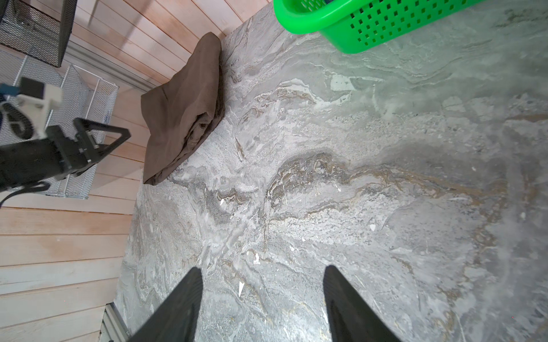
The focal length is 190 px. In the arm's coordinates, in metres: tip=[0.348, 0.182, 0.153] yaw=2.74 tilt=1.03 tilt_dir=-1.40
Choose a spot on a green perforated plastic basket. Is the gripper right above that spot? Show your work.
Green perforated plastic basket: pixel (386, 23)
Where the gripper would land: (350, 257)
Offset right in the picture ≈ 0.075 m
Offset up in the picture ≈ 0.195 m
Picture right, in the arm's axes = (cos(yaw), sin(yaw)) = (cos(2.74), sin(2.74)) = (-0.920, 0.391)
Picture up, in the arm's axes = (-sin(yaw), cos(yaw)) = (-0.391, -0.920)
Move = offset right × picture right + offset up × picture up = 0.075 × (-0.920, 0.391) + 0.195 × (-0.391, -0.920) = (-0.145, -0.150) m
Goal = tip + move = (0.348, 0.182) + (-0.145, -0.150) = (0.203, 0.032) m
Distance to move = √((-0.145)² + (-0.150)²) = 0.209 m
Lined up (within 0.02 m)? 0.209 ≥ 0.02, so no
